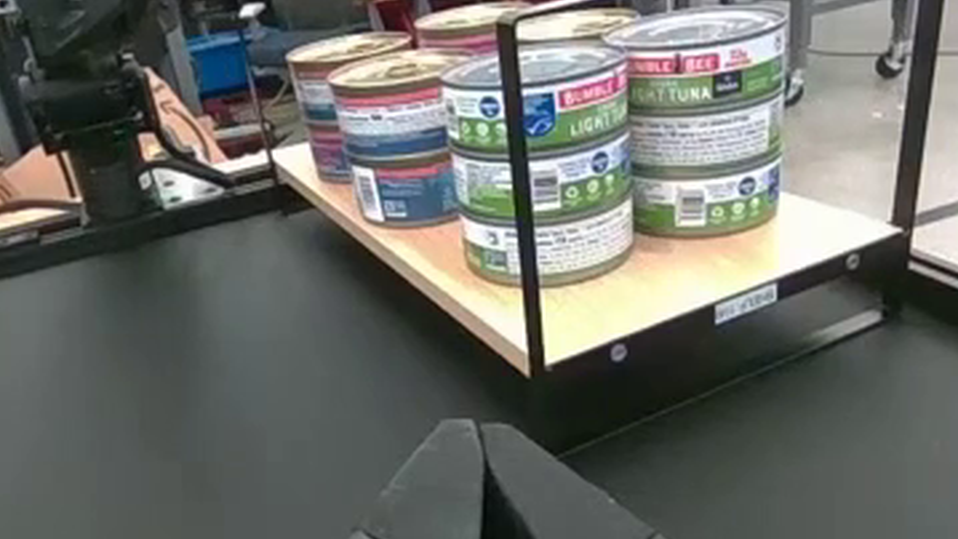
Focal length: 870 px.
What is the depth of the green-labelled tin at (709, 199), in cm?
42.6
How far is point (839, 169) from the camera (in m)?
2.767
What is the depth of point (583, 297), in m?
0.386
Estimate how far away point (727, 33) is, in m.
0.387
